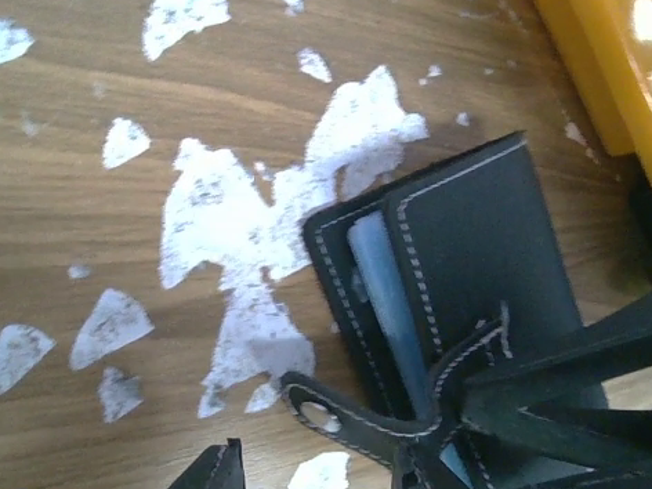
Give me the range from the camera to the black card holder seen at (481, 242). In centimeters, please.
14.3 centimetres
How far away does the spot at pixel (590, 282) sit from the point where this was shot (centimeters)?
21.4 centimetres
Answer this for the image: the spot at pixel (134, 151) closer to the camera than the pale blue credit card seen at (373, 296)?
yes
